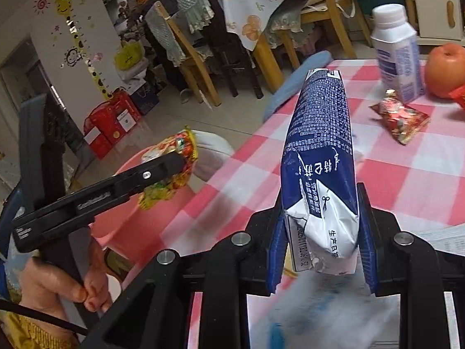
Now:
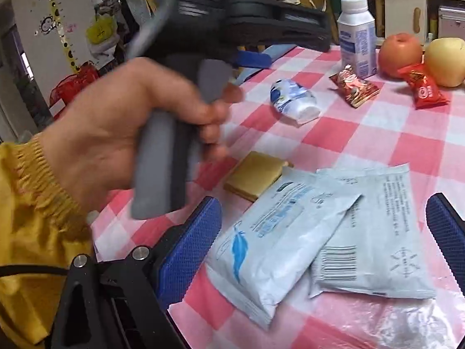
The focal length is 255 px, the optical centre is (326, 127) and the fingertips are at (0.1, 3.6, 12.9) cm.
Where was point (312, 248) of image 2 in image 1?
out of view
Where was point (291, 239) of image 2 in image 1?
[334, 341]
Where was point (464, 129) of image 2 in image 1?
out of view
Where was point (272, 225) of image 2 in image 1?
[312, 321]
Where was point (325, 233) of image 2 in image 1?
[375, 332]
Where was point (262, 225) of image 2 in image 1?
[299, 319]
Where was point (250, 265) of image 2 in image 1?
out of view
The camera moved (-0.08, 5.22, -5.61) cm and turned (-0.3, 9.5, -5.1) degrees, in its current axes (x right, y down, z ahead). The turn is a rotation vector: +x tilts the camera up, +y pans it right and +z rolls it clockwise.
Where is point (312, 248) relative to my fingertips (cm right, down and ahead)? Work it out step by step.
In image 1: out of view, so can't triangulate
Depth by eye ≈ 17.2 cm
Right of the camera ≈ -1.0 cm
Down from the camera ≈ 8.9 cm
Offset = (right, down, depth) - fingertips = (-1.0, 8.9, 17.2) - (0.1, 3.6, 12.9) = (-1.1, 5.3, 4.3) cm
Between the fingers? no
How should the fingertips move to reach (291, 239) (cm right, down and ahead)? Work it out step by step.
In image 1: (334, 341)
Lens distortion: too large to triangulate
Depth by eye ≈ 17.4 cm
Right of the camera ≈ -2.6 cm
Down from the camera ≈ 8.3 cm
Offset = (right, down, depth) - fingertips = (-2.6, 8.3, 17.4) - (0.1, 3.6, 12.9) = (-2.7, 4.7, 4.5) cm
Between the fingers? no
